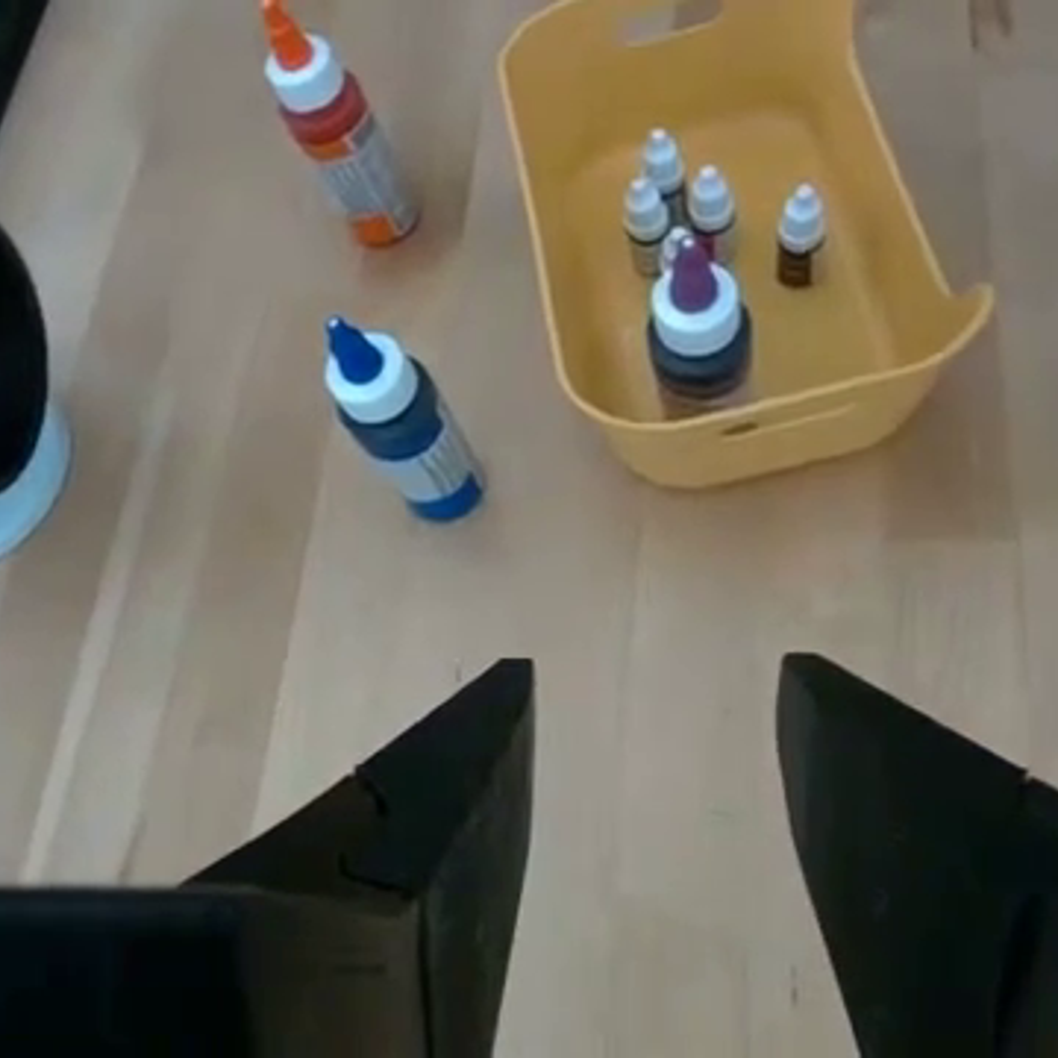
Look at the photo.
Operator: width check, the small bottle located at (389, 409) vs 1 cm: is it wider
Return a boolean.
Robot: True
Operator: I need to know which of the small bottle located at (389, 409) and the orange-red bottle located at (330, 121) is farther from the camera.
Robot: The orange-red bottle.
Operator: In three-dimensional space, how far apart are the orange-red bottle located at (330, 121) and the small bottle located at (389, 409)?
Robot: ~15.0 cm.
